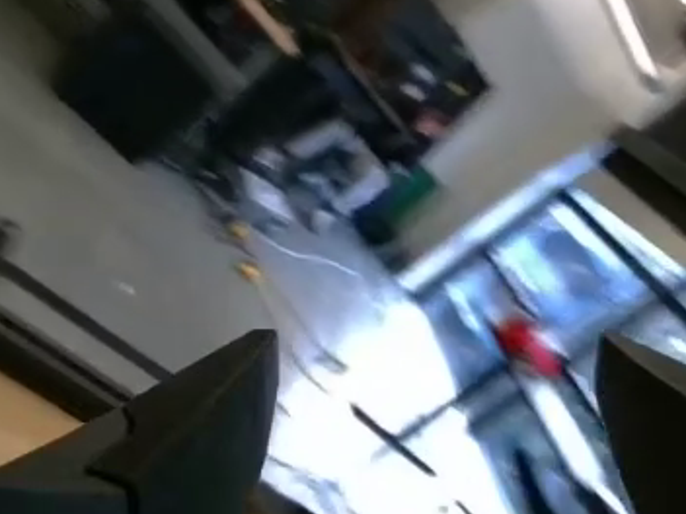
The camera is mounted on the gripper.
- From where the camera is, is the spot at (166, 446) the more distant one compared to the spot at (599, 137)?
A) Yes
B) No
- B
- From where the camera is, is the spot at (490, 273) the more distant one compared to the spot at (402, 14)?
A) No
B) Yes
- B
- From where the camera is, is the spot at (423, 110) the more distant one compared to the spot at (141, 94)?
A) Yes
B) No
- A
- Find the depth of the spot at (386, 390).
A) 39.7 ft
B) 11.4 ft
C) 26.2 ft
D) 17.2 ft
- B
